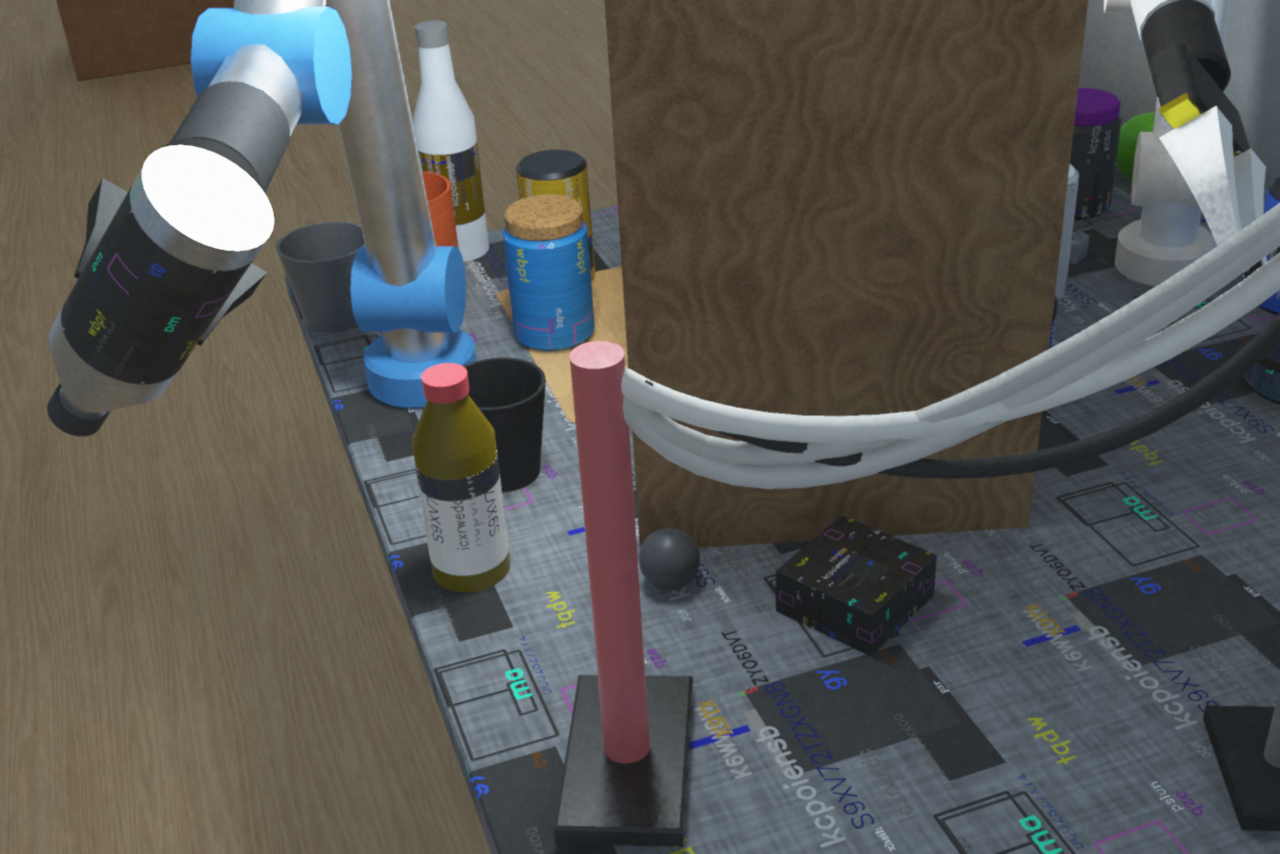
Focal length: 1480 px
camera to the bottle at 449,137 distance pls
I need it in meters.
1.41 meters

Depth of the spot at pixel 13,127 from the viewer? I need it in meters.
3.70 meters

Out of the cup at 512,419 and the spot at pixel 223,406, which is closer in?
the cup at 512,419

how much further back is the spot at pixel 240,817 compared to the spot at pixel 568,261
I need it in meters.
0.45 meters

